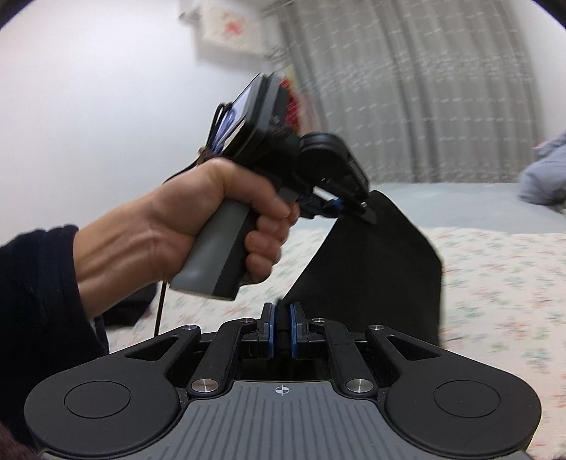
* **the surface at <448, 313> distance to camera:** 1 ft
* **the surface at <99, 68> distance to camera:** 3 ft
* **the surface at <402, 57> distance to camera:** 5 ft
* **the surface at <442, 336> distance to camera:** 1 ft
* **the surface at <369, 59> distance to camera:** 6 ft
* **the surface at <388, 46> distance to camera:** 6 ft
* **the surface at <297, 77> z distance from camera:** 7 ft
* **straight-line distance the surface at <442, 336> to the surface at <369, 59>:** 8 ft
